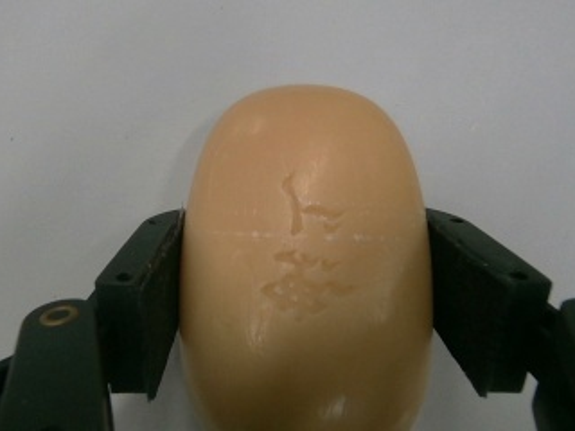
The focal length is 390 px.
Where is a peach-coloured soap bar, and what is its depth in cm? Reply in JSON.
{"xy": [304, 291], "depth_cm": 7.3}
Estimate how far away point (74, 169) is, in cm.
11.7
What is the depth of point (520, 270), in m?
0.067
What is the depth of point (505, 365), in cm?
6.8
